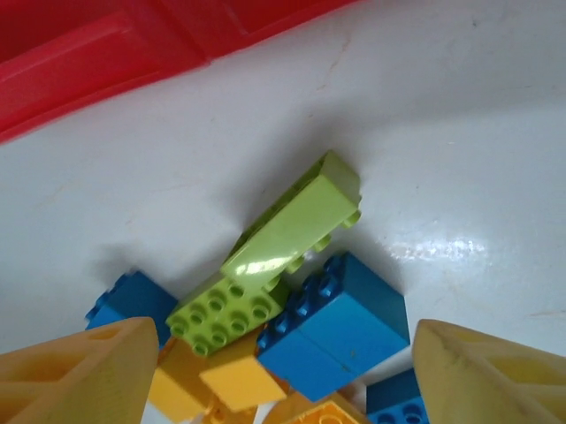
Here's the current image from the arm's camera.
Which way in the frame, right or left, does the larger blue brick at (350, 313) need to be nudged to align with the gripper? Left
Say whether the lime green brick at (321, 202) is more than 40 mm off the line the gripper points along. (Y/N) N
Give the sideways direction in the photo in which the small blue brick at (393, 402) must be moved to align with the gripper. Left
